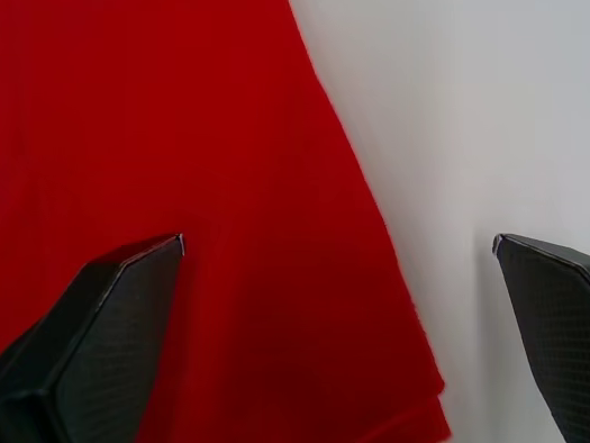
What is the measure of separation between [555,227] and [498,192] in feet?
0.054

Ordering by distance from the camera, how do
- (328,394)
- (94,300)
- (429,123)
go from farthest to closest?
1. (429,123)
2. (328,394)
3. (94,300)

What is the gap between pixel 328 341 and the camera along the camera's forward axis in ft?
0.315

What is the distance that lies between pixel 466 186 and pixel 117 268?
0.088m

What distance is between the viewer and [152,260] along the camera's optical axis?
0.084m

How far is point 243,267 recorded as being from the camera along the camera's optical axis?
0.335 feet

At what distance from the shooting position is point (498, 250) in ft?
0.333

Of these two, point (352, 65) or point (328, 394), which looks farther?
point (352, 65)

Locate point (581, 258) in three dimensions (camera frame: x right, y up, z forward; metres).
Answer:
(0.050, -0.006, 0.073)

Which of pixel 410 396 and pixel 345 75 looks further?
pixel 345 75

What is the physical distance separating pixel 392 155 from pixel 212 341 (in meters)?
0.068

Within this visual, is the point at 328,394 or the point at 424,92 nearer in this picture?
the point at 328,394

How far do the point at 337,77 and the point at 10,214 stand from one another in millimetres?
97

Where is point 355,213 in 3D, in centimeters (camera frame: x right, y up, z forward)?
(1.5, 0.2, 10.9)

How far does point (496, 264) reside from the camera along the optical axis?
0.108 meters

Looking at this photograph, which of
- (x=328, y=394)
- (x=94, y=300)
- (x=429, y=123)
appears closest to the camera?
(x=94, y=300)

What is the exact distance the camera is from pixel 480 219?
0.112 metres

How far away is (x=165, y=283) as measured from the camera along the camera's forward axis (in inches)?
3.51

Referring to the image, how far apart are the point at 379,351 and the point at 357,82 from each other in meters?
0.079

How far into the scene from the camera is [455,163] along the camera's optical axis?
11.9 centimetres

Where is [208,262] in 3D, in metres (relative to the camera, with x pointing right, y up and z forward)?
(-0.020, -0.009, 0.103)

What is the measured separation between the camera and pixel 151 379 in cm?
8.1

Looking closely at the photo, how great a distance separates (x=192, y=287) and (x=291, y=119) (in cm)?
5.0
